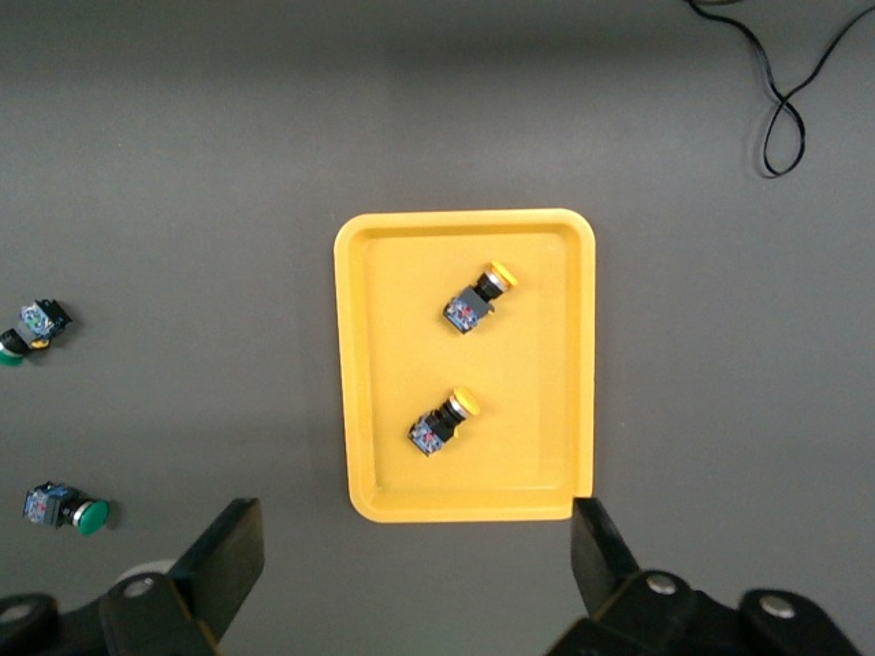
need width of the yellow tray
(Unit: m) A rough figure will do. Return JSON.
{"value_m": 0.26}
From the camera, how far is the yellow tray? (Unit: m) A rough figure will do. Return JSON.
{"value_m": 0.59}
